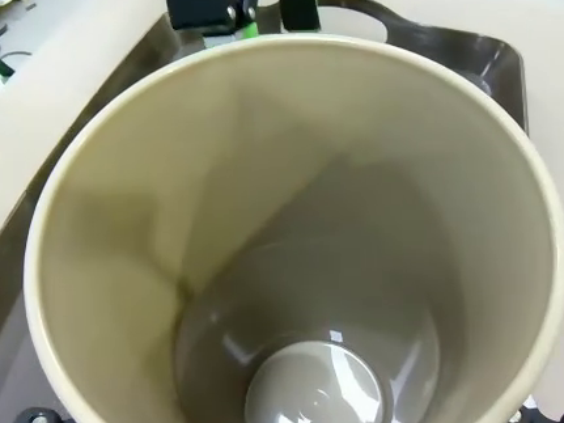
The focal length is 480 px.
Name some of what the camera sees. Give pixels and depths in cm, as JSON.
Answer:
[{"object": "brown cup", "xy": [300, 267], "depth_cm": 15.6}]

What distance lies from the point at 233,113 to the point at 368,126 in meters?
0.035

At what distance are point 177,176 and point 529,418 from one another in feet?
0.342

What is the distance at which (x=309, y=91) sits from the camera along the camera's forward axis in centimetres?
11.9

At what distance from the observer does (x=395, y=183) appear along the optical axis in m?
0.126

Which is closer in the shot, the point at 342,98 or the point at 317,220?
the point at 342,98

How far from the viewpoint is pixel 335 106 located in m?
0.120

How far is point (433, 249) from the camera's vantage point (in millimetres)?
128

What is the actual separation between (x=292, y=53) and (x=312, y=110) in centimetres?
1.7

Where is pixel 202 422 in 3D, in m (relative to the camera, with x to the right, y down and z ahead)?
(-0.026, 0.066, 0.139)

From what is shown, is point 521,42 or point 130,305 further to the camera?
point 521,42

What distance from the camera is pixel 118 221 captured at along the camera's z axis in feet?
0.360

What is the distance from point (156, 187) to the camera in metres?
0.119

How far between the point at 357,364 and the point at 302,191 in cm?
6.7

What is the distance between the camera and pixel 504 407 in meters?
0.060

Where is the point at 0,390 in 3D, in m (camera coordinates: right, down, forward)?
(-0.158, 0.100, 0.220)

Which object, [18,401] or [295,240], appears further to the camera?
[18,401]

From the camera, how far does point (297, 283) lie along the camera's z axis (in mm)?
158
